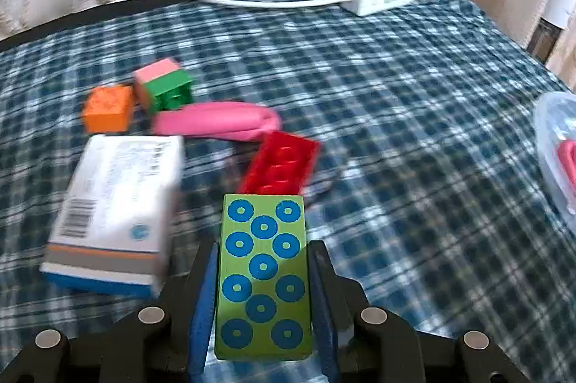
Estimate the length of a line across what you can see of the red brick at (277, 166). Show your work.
True span: about 3.5 cm
Edges: (252, 158), (309, 178)
Span in pixels = sqrt((309 - 252)^2 + (178 - 158)^2) = 60 px
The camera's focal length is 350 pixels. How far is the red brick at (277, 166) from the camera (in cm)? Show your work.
Depth = focal length * true span / span in pixels = 350 * 3.5 / 60 = 20.4 cm
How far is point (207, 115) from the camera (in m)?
0.22
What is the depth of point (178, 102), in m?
0.24
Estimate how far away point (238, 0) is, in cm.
40.0
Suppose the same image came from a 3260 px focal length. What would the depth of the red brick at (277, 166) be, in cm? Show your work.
Depth = focal length * true span / span in pixels = 3260 * 3.5 / 60 = 190.2 cm
